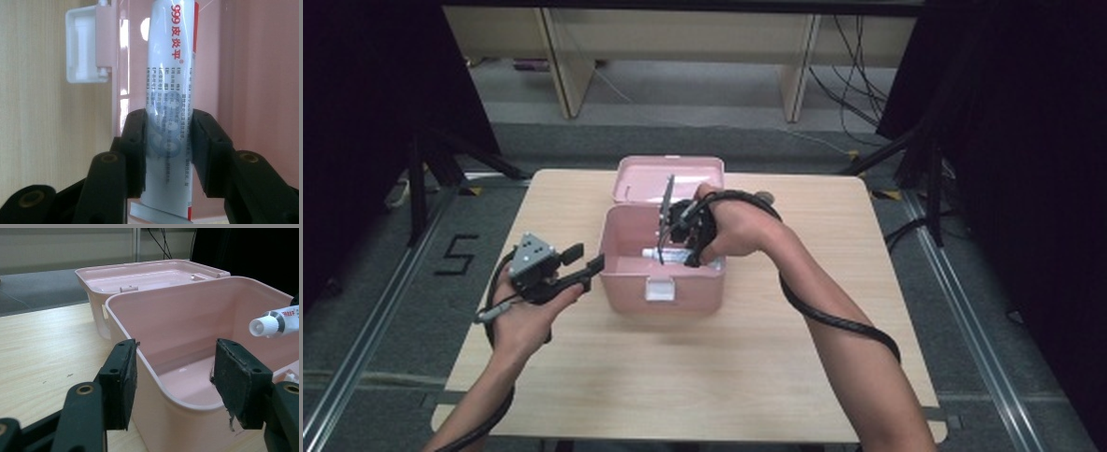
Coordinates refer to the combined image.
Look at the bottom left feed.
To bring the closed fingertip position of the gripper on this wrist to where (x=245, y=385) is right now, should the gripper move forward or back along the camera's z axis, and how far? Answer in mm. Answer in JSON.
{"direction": "back", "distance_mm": 43}

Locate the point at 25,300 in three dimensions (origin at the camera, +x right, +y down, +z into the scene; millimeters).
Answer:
(-1019, -328, 1718)

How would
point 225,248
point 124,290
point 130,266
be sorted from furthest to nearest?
1. point 225,248
2. point 130,266
3. point 124,290

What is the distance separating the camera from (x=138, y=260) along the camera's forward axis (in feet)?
5.355

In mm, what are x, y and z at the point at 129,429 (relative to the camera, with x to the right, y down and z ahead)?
(-23, 103, 233)

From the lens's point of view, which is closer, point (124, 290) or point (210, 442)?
point (210, 442)

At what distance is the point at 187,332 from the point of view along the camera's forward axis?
302 millimetres

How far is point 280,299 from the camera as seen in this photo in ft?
0.821

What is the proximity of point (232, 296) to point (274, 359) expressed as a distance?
10.9 cm

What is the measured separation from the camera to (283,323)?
147 millimetres

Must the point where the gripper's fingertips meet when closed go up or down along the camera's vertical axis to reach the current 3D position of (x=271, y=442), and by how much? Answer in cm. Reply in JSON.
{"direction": "down", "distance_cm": 2.5}

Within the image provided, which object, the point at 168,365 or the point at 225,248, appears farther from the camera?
the point at 225,248

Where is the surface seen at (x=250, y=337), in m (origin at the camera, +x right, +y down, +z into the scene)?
(0.157, -0.004, 0.306)

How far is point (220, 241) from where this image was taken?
1.296m

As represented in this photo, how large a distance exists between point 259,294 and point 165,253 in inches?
60.75

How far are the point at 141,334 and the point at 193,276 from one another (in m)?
0.176

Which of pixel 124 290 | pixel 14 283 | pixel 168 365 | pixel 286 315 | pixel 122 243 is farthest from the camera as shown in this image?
pixel 14 283

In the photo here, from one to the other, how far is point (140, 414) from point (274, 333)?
140 millimetres

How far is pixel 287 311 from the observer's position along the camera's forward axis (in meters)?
0.154

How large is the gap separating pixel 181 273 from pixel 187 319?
0.150 metres

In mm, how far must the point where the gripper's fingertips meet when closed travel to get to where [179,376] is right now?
197

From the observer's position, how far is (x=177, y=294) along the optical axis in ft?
0.828

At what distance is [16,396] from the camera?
26.2 centimetres

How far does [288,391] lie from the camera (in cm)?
6.0

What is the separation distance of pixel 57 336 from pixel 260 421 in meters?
0.357

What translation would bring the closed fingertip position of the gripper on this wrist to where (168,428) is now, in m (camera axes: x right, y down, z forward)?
(-0.002, 0.052, 0.024)
